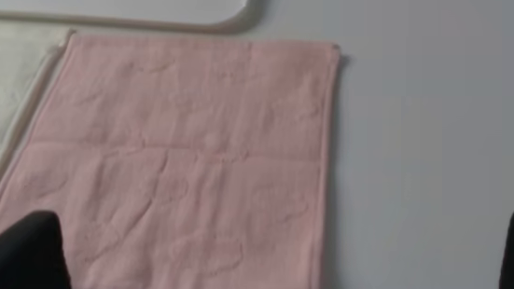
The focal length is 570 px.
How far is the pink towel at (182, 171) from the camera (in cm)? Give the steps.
Physical size: about 22.8 cm
Edge pixels: (14, 163), (326, 178)
Apparent size = sqrt((326 - 14)^2 + (178 - 163)^2) = 312 px
Depth = focal length * physical size / apparent size = 570 * 22.8 / 312 = 41.7 cm
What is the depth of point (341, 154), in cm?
41.1
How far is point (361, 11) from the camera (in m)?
0.496
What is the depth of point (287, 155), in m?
0.412
